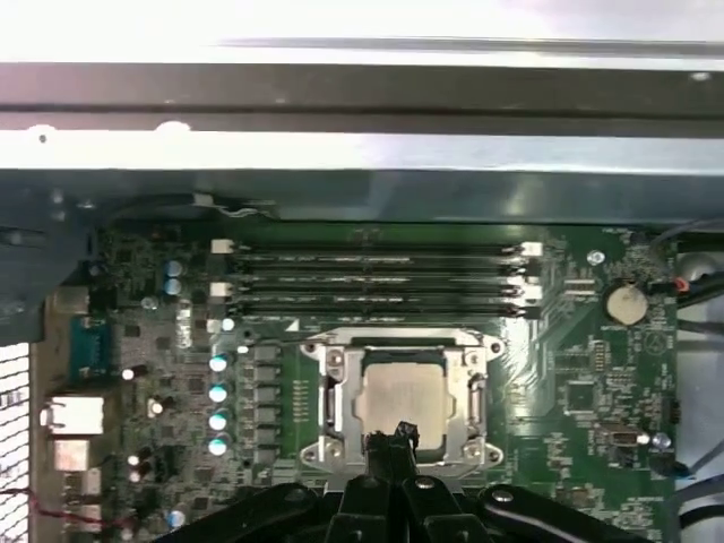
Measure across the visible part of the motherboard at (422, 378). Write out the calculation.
True size ≈ 30.7 cm
Edge pixels: (72, 379), (674, 378)
Size in the image = √((674 − 72)² + (379 − 378)²) = 602 px
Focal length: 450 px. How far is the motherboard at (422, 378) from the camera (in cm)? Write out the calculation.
Depth = focal length × true size / size in the image = 450 × 30.7 / 602 = 22.9 cm
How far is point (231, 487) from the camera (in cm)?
22.9
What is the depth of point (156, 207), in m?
0.192
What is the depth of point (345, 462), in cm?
22.3
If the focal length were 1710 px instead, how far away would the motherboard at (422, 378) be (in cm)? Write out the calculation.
Depth = focal length × true size / size in the image = 1710 × 30.7 / 602 = 87.2 cm
